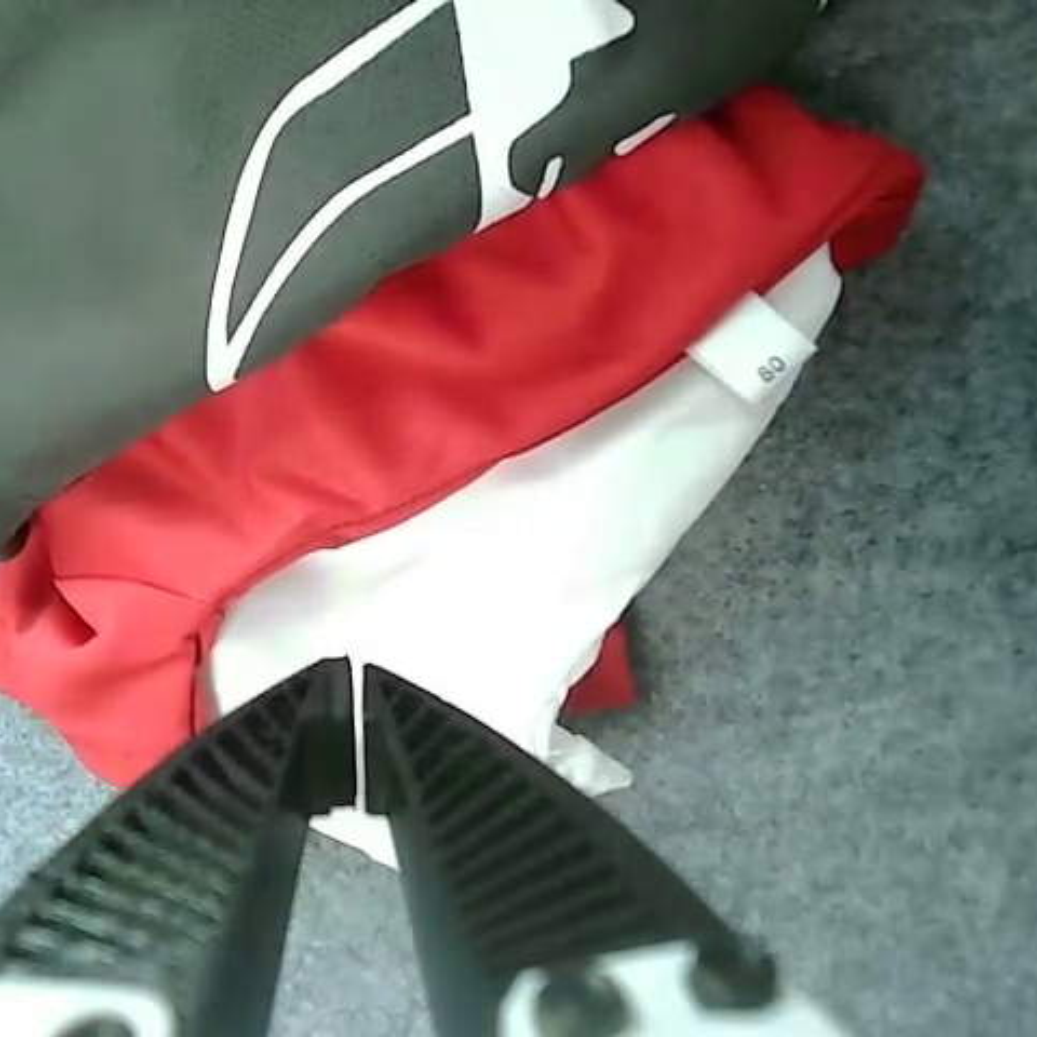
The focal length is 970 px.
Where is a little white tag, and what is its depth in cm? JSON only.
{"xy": [755, 351], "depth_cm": 16.7}
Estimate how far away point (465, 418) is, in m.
0.177
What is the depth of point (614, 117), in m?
0.156
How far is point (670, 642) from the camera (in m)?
0.229
